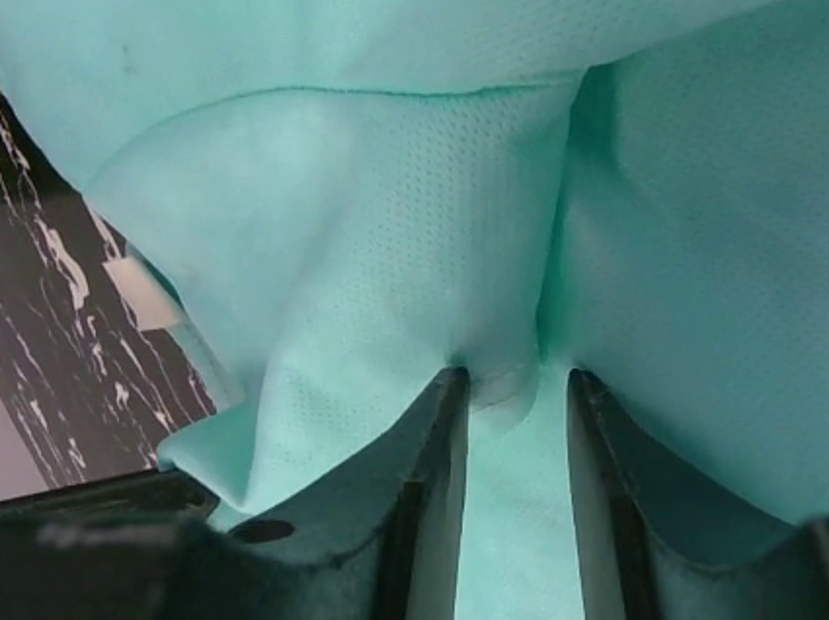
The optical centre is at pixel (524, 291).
quick one: x, y, z of the white tag from the camera in centimeters? axes x right, y down, z forward. Answer: [-11.8, 0.4, 24.1]
